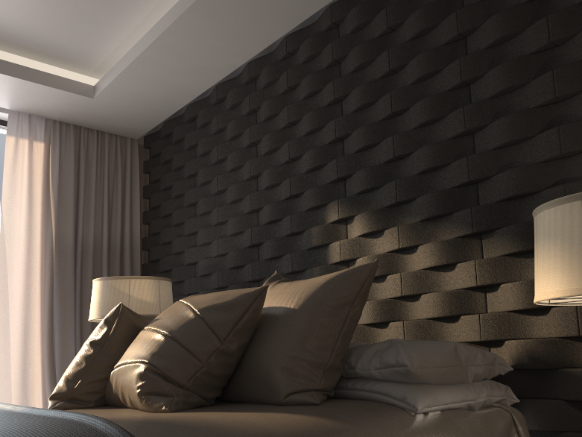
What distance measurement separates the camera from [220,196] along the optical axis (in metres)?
4.17

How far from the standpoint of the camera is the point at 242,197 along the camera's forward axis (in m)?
3.89

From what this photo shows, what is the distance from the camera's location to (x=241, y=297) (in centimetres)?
221

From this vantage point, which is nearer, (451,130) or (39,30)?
(451,130)

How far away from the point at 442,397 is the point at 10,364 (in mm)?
3367

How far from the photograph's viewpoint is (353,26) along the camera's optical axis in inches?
123

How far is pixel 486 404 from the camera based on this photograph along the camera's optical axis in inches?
82.1

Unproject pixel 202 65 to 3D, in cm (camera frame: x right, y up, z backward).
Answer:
(-52, 91, -401)

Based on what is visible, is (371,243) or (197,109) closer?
(371,243)

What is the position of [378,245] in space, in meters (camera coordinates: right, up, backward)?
(0.39, -0.12, -2.88)

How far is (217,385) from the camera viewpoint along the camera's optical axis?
221 cm

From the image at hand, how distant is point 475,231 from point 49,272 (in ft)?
10.5

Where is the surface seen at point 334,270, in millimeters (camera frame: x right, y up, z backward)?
(209, -246, -3106)

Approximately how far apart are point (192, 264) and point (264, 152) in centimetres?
111

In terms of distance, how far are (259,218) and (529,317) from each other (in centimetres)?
189

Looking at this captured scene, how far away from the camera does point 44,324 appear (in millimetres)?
4515

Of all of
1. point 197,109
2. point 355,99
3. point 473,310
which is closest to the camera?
point 473,310

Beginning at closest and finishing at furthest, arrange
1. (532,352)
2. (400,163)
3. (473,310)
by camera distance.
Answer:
(532,352)
(473,310)
(400,163)

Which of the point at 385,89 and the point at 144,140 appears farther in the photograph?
the point at 144,140

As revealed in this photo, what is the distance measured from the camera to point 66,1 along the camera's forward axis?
3.66 meters

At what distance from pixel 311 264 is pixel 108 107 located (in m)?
2.18

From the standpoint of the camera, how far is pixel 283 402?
2.03m

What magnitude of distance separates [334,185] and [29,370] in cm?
254
